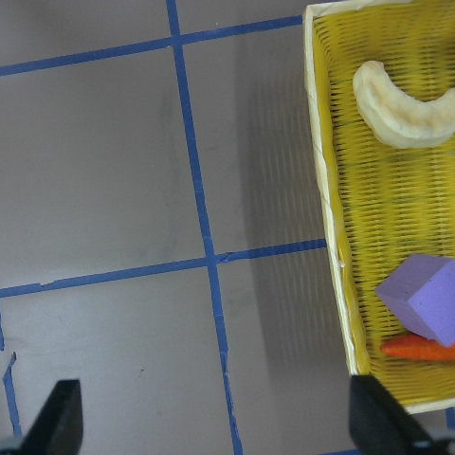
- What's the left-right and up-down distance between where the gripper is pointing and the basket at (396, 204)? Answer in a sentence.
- For a straight-on approach to the basket, shift the end effector 8.4 inches right and 2.0 inches up.
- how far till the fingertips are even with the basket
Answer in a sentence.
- Counting only the direction the gripper points, the basket is ahead of the jaw tips by 12.3 inches.
